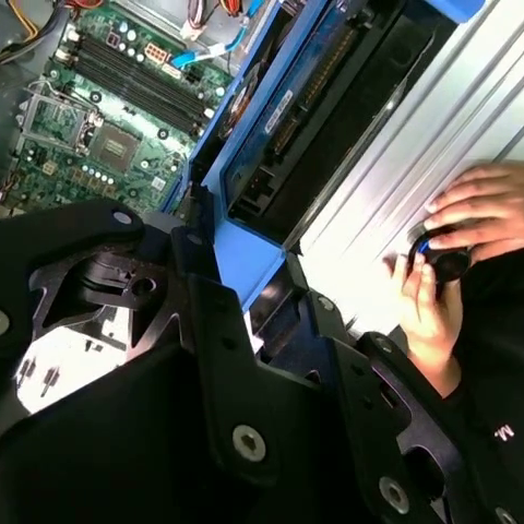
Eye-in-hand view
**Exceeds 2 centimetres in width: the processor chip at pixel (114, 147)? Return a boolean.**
true

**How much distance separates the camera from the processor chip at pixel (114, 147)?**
That's 450 millimetres.

